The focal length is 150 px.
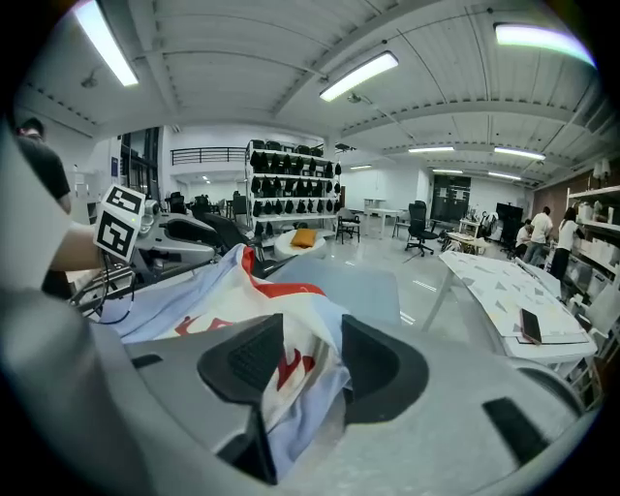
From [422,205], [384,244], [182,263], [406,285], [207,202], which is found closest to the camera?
[182,263]

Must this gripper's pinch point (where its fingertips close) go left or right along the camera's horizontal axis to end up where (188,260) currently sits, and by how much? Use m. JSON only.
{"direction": "left", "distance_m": 0.190}

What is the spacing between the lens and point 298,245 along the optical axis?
2553 millimetres

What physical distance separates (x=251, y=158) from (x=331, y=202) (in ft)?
6.376

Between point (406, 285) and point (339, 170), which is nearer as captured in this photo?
point (406, 285)

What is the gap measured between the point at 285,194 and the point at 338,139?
2.317m

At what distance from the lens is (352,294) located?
613 millimetres

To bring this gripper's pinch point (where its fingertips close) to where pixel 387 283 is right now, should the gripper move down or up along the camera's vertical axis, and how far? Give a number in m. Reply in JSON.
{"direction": "down", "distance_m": 0.154}

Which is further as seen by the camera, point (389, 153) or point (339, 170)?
point (389, 153)

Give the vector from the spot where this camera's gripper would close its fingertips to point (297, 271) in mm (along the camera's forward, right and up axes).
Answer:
(691, -70, -104)

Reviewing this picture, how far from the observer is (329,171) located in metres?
3.106

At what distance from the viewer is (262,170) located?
234.2cm

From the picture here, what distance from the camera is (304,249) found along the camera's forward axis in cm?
242.9

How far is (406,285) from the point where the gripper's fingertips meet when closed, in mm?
2161

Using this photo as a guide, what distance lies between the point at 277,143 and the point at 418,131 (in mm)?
3423

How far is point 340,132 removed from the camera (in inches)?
133.14

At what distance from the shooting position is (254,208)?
242.7 centimetres

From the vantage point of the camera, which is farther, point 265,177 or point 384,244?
point 384,244

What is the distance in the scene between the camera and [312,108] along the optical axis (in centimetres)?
232.5

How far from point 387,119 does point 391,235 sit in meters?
3.095

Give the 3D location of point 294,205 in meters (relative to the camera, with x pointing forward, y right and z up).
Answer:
(2.878, -0.340, 0.762)

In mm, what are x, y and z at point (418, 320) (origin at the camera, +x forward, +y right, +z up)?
(1160, 1052, -761)

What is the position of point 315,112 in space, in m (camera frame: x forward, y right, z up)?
(2.516, 0.075, 2.815)

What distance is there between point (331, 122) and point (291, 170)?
1.822 meters

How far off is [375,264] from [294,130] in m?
3.460

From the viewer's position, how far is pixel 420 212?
2779 millimetres

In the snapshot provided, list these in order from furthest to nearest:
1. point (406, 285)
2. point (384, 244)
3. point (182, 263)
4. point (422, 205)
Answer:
point (384, 244) → point (422, 205) → point (406, 285) → point (182, 263)
